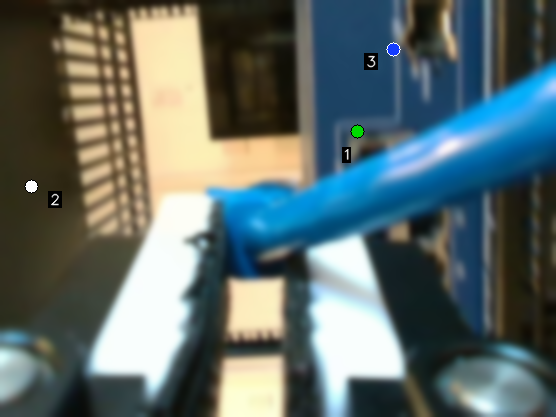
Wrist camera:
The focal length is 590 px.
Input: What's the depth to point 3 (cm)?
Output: 16
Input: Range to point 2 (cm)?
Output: 34
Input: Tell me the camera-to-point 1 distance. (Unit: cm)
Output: 16
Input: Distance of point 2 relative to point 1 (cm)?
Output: 24
